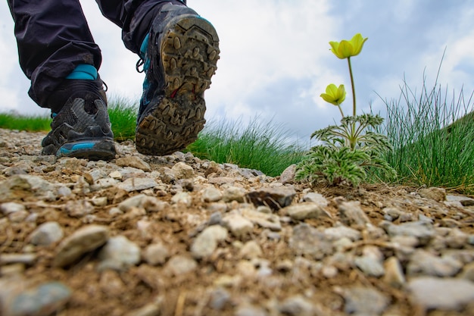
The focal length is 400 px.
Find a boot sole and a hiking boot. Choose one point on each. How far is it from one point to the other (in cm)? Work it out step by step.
Boot sole: at (181, 86), depth ~ 59.7 cm
Hiking boot: at (79, 122), depth ~ 65.0 cm
Gap in the image plane ~ 17.8 cm
Depth gap = 65.0 - 59.7 = 5.3 cm
Distance = sqrt(gap in the image plane**2 + depth gap**2) = sqrt(17.8**2 + 5.3**2) = 18.6 cm
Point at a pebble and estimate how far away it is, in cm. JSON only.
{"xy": [80, 244], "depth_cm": 29.9}
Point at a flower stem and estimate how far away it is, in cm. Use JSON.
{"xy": [353, 107], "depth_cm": 56.3}
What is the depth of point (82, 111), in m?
0.65
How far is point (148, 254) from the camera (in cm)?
31.0
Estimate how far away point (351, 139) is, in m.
0.56
